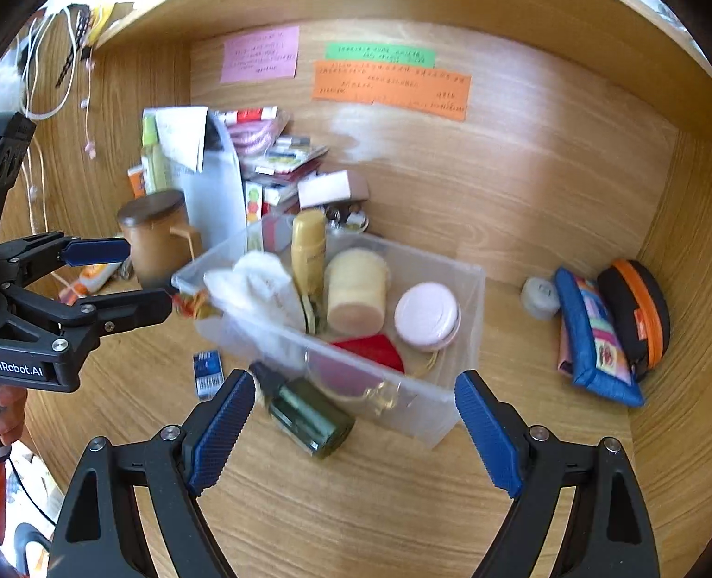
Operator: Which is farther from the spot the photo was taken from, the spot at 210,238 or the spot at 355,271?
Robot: the spot at 210,238
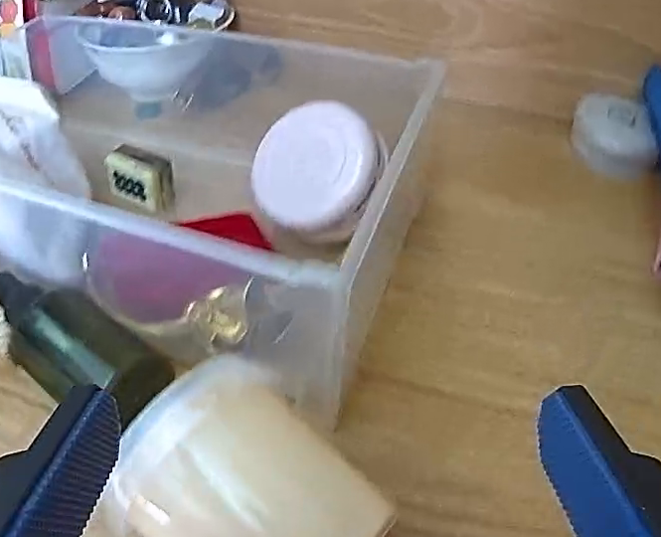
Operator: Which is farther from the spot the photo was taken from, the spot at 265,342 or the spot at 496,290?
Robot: the spot at 496,290
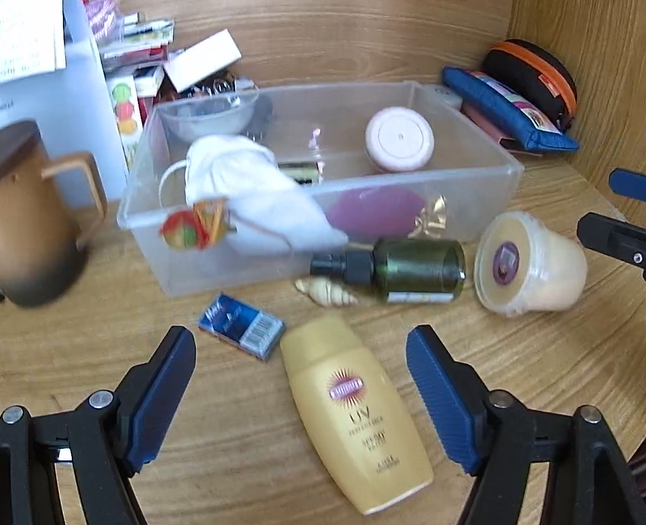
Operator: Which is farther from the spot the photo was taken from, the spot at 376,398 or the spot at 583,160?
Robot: the spot at 583,160
